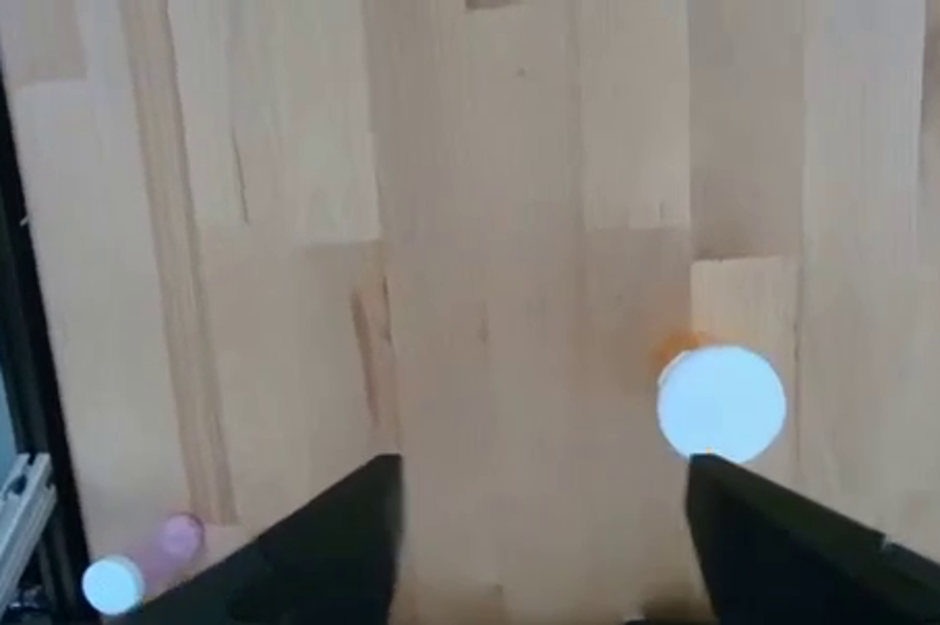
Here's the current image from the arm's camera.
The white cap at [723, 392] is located 0.15 m from the end effector's fingertips.
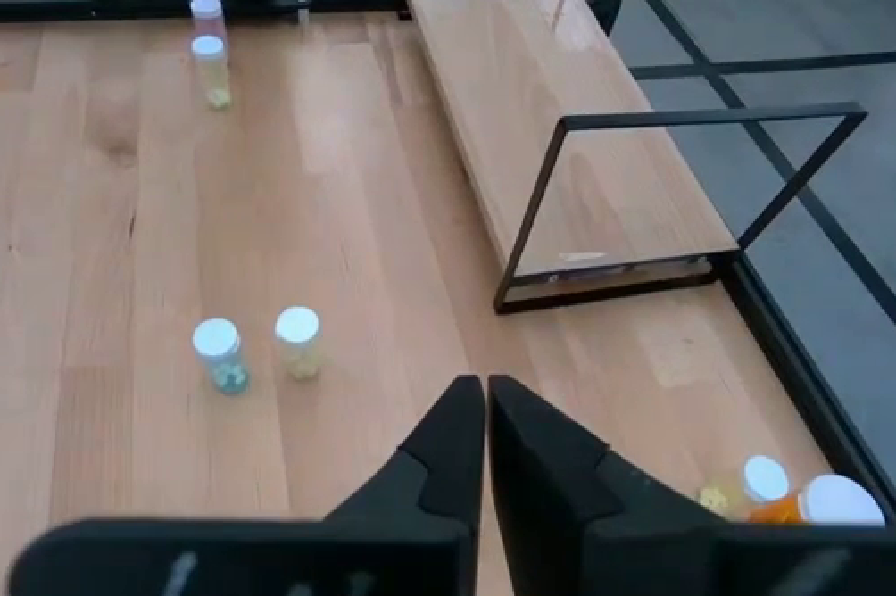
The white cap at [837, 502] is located 0.34 m from the end effector's fingertips.
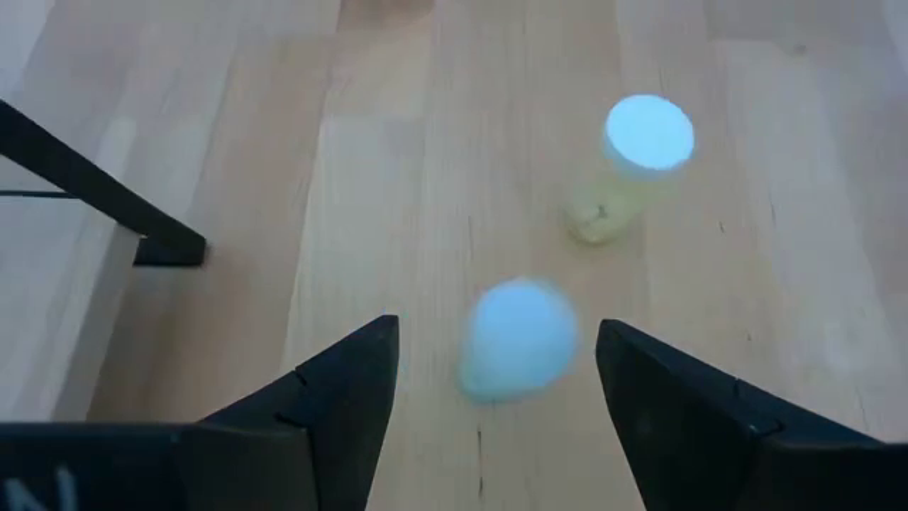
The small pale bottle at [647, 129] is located 0.08 m from the end effector's fingertips.
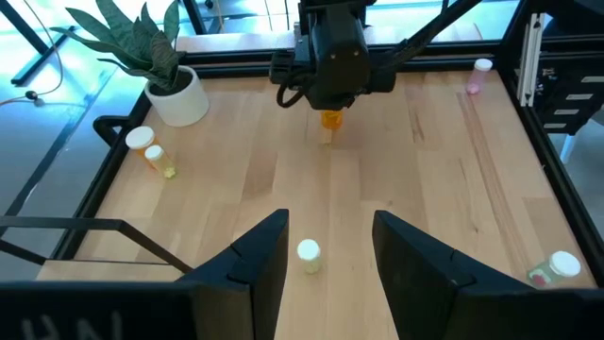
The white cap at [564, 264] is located 0.36 m from the end effector's fingertips.
